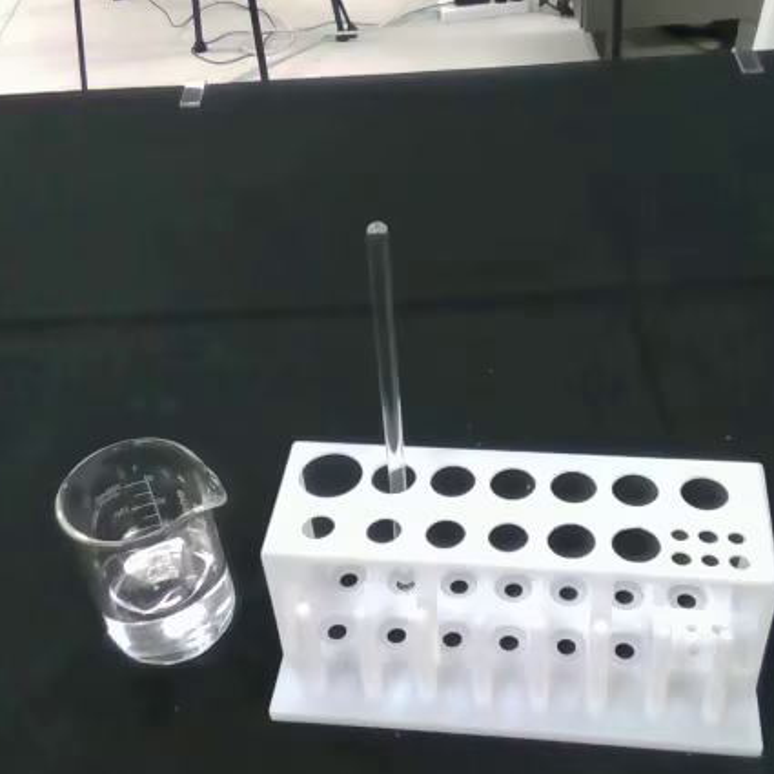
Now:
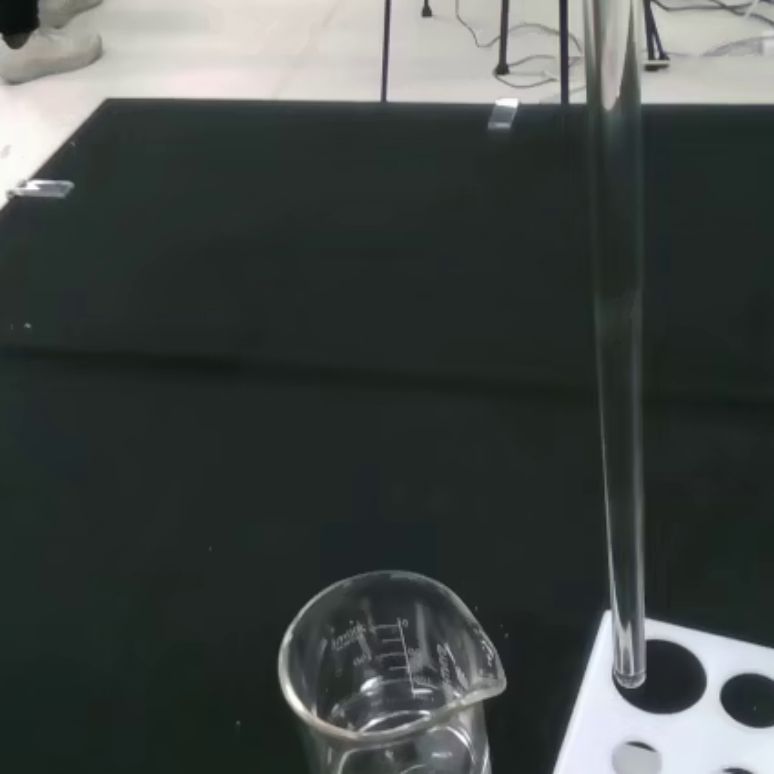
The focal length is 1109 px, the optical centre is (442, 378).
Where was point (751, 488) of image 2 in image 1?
[408, 365]
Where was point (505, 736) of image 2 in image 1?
[239, 557]
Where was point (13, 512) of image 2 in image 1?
out of view
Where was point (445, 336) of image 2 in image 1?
[162, 282]
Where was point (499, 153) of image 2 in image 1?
[192, 128]
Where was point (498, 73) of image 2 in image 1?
[196, 51]
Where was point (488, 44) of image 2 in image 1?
[183, 23]
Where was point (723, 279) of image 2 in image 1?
[382, 215]
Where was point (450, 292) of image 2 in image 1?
[163, 247]
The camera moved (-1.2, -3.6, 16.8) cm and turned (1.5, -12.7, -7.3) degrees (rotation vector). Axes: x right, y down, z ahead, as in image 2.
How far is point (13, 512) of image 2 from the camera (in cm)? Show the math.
Same point in image 1: out of view, so can't triangulate
Depth by eye ~ 57.8 cm
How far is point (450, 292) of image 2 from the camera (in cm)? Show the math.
Same point in image 1: (163, 247)
Lens distortion: small
With the camera's turn undone = (163, 247) rotated by (-1.5, 12.7, 7.3) degrees = (431, 262)
Parallax in y = 262 - 292 = -30 px
Pixels from centre = 262 - 378 = -116 px
Depth = (focal length * move down - pixels from centre * move ahead) / parallax = (1109 * (-3.6) - (-116) * 16.8) / (-30) = (-3992.4 - (-1948.8)) / (-30) = -2043.6 / (-30) = 68.1 cm
